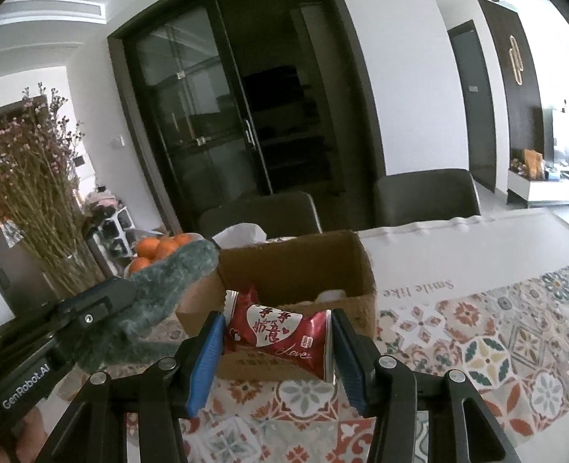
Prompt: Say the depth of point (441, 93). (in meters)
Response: 1.057 m

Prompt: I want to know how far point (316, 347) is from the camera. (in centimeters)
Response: 9.2 cm

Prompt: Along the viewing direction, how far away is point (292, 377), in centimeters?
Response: 29.9 cm

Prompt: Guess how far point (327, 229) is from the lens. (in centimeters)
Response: 178.8 cm

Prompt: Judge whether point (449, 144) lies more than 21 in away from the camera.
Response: yes

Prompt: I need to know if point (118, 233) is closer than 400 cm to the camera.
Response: yes

